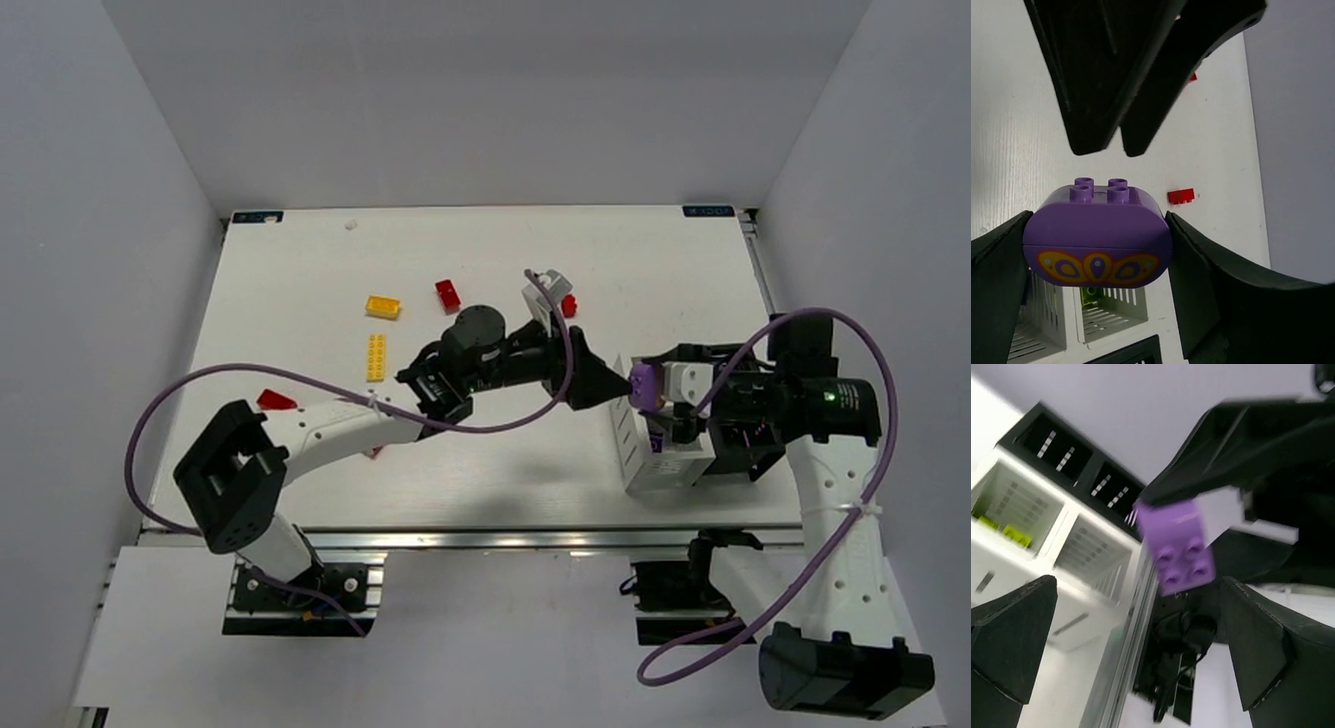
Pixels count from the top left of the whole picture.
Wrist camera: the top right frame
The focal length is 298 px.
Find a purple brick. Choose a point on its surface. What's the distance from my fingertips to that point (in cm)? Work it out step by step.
Where the fingertips would meet: at (1099, 219), depth ≈ 14.9 cm
Purple brick: at (1097, 242), depth ≈ 12.0 cm
Forward = object depth - fingertip depth = 12.0 - 14.9 = -2.9 cm
Right of the fingertips ≈ 0.0 cm
Down from the fingertips ≈ 0.6 cm
Distance = sqrt(forward^2 + right^2 + down^2) = sqrt((-2.9)^2 + 0.0^2 + 0.6^2) = 3.0 cm
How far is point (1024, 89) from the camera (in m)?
0.40
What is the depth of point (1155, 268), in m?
0.12
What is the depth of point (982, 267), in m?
0.09
